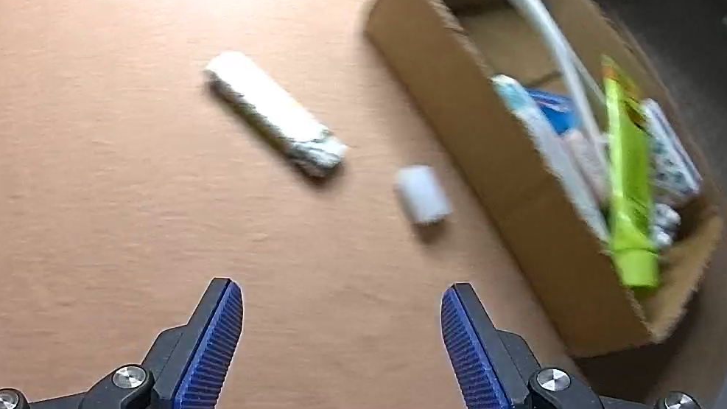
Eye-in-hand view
Q: The small white cap at column 420, row 194 remains still. In the picture, must the patterned lighter at column 273, row 124 travel down or up to get to it?
1: down 2: up
A: 1
Q: Which horizontal direction in the frame leads the small white cap at column 420, row 194 to the patterned lighter at column 273, row 124?
1: left 2: right
A: 1
Q: Is the patterned lighter at column 273, row 124 small enough across to fit between gripper fingers set to 13 millimetres?
1: Yes 2: No
A: 2
